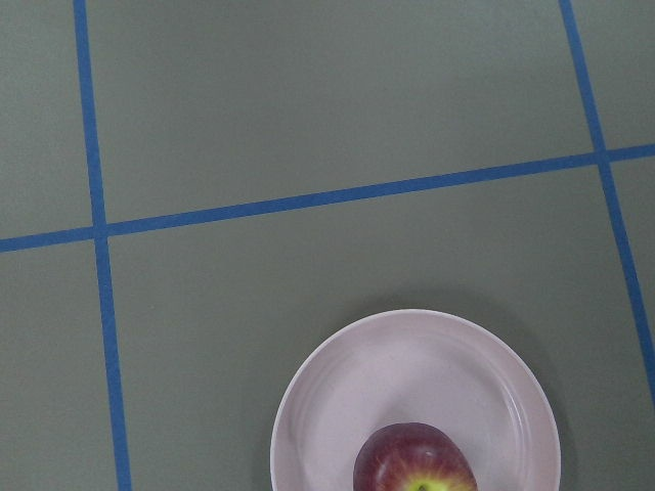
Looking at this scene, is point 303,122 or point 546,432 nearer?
point 546,432

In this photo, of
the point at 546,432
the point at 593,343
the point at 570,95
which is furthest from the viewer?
the point at 570,95

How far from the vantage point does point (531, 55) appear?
39.1cm

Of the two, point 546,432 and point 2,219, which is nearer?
point 546,432

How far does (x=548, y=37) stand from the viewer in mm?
393

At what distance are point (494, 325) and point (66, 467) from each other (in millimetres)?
334

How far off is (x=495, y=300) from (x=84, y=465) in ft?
1.081

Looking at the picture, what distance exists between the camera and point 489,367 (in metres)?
0.347

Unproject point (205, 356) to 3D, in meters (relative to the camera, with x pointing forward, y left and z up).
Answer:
(0.357, 0.092, -0.082)

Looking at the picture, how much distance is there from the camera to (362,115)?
0.382 meters

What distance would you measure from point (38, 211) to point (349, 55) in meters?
0.275

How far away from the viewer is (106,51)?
15.21 inches

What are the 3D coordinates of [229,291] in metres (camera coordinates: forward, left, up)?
(0.363, 0.075, -0.033)

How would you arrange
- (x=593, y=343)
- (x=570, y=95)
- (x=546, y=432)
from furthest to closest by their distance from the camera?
(x=570, y=95), (x=593, y=343), (x=546, y=432)

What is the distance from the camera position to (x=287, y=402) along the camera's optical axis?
32.9 cm

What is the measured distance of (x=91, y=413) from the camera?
0.350m

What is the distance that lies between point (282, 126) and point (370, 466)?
25.6 cm

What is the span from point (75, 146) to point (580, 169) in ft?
1.320

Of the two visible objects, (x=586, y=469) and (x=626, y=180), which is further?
(x=626, y=180)

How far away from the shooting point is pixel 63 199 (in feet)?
1.213

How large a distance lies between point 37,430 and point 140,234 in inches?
6.34

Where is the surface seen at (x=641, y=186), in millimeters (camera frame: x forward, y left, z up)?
(378, -251, 49)

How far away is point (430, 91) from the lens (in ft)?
1.265
